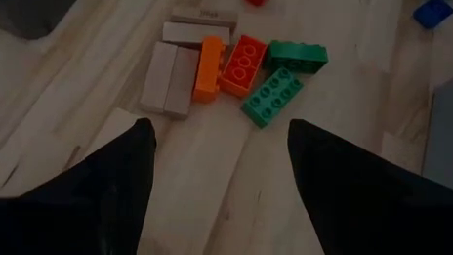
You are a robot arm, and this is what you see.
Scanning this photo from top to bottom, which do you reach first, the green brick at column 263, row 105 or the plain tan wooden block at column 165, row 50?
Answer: the plain tan wooden block
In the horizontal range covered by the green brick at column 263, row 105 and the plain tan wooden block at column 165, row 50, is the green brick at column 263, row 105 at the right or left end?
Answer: right
